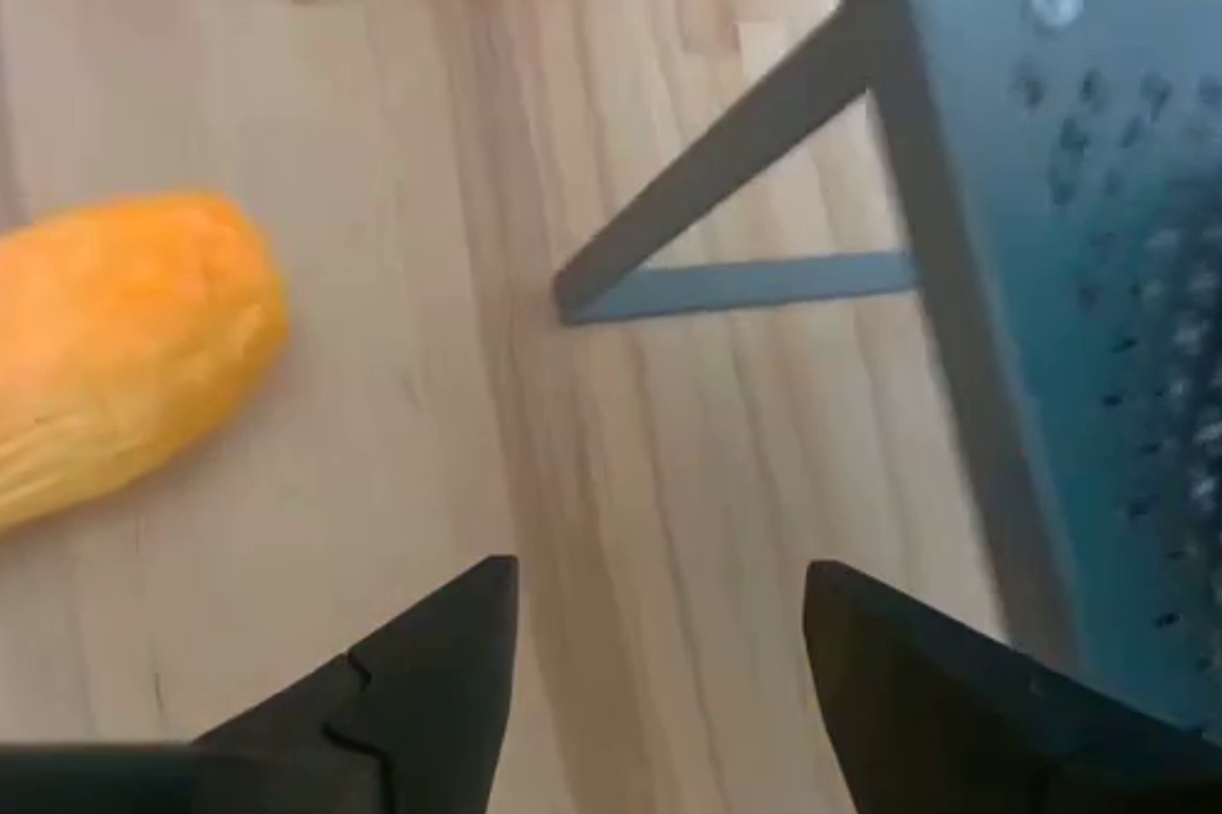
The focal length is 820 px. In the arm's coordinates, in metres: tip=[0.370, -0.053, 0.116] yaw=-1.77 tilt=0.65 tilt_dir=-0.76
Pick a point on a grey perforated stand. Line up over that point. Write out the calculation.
Grey perforated stand: pixel (1106, 127)
Spot straight below the gripper: (467, 595)
Offset right in the image ≈ 0.063 m
Offset up in the image ≈ 0.071 m
Image right, in the arm's axes = (cos(yaw), sin(yaw)) = (cos(-1.77), sin(-1.77)) = (-0.198, -0.980)
Image up, in the arm's axes = (-sin(yaw), cos(yaw)) = (0.980, -0.198)
Move = offset right × image right + offset up × image up = 0.063 × (-0.198, -0.980) + 0.071 × (0.980, -0.198) = (0.057, -0.076) m
Target = tip + move = (0.370, -0.053) + (0.057, -0.076) = (0.427, -0.129) m
Length of the move = √(0.057² + (-0.076)²) = 0.095 m
Lined up already (within 0.02 m)? 0.095 ≥ 0.02, so no
